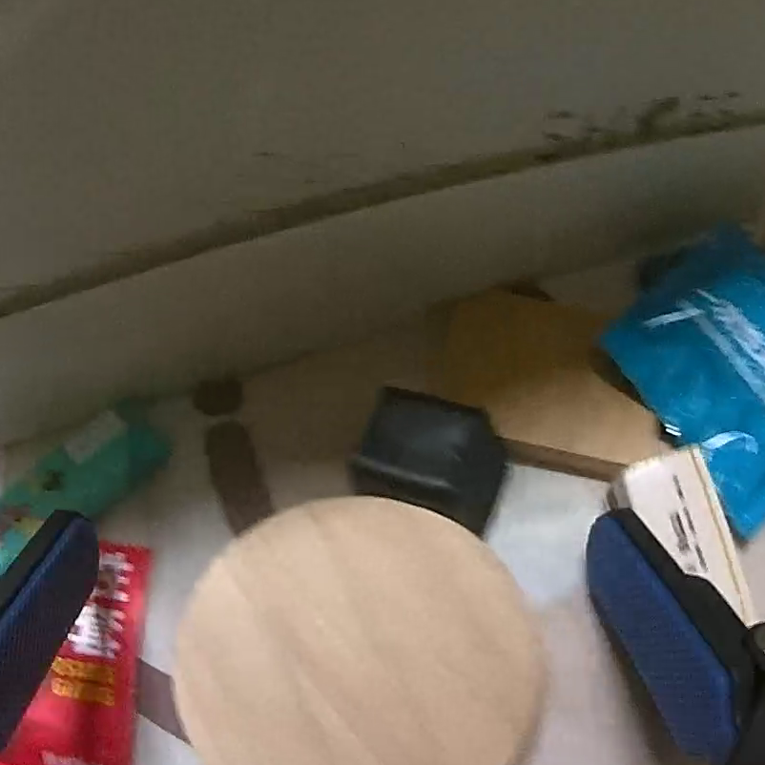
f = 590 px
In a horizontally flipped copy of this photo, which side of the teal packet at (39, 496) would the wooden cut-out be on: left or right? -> Left
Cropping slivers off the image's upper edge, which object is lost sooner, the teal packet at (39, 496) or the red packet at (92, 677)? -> The teal packet
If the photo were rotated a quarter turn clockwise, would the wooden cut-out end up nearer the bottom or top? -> Bottom
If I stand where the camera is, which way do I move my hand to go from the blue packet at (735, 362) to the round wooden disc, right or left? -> Left
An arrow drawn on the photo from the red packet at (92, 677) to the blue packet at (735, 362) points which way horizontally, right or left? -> Right
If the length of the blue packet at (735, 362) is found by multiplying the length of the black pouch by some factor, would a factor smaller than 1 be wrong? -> Yes
